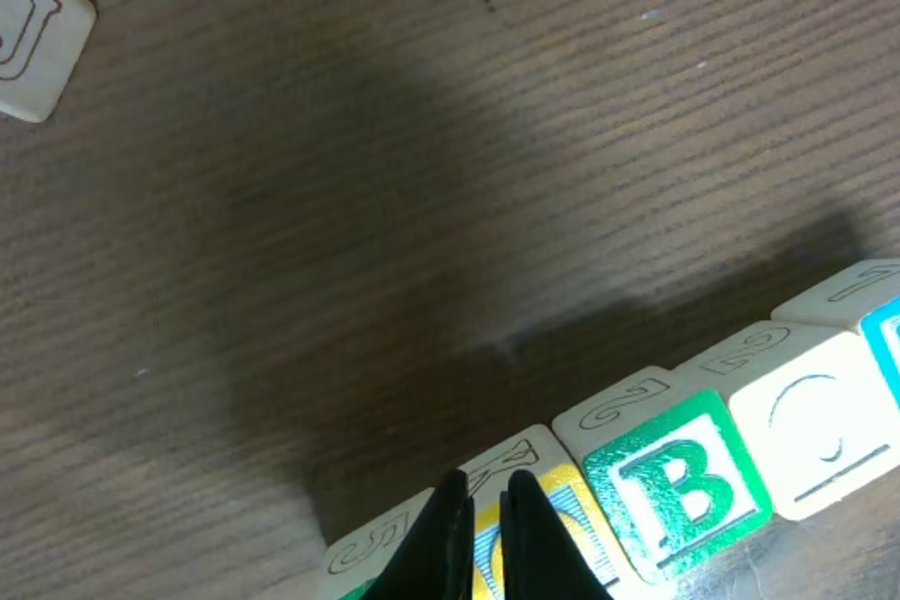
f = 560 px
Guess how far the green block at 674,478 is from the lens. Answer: 10.6 cm.
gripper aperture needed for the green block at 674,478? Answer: 3.0 cm.
